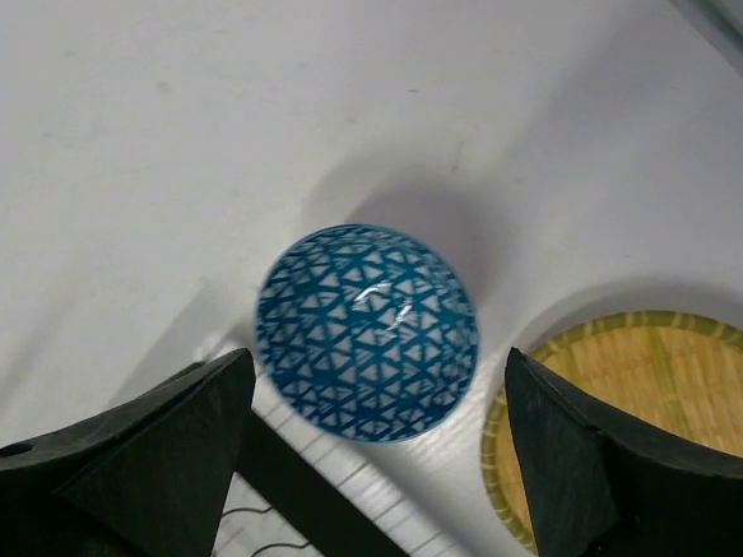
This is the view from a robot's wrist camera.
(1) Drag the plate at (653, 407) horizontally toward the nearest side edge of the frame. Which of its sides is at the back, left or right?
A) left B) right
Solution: A
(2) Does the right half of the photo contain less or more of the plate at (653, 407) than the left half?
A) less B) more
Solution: B
